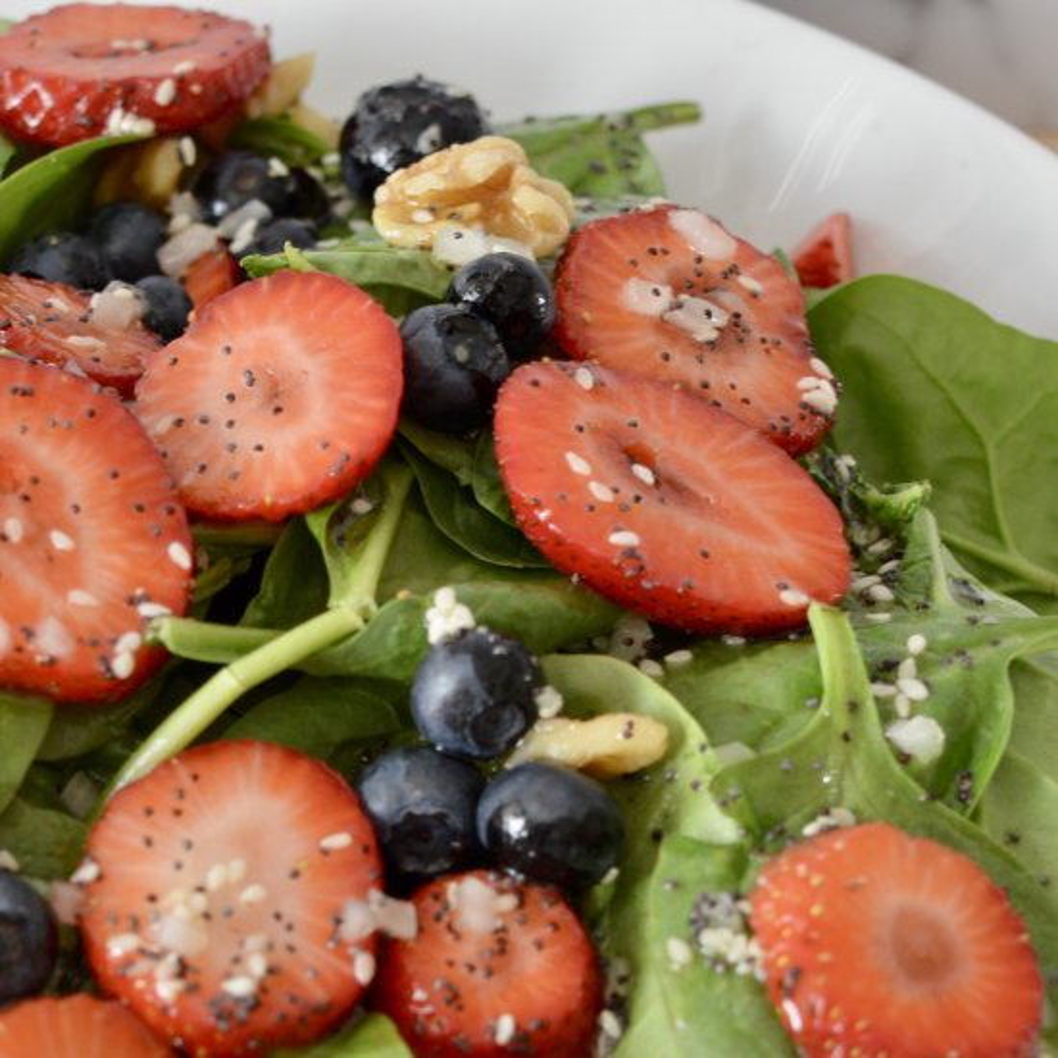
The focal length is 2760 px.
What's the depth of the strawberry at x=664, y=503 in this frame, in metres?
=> The depth is 0.285 m.
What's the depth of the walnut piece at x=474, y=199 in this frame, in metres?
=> The depth is 0.319 m.
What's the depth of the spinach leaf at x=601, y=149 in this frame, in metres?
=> The depth is 0.366 m.
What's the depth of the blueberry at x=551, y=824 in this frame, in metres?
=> The depth is 0.263 m.
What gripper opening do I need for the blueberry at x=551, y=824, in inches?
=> roughly 0.6 in
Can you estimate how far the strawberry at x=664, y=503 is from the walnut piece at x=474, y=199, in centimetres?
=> 5.4 cm
